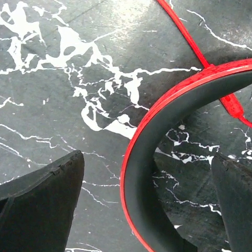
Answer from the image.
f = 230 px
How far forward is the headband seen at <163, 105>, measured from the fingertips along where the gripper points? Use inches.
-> 0.3 in
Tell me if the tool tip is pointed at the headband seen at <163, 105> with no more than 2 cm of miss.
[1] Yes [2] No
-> 2
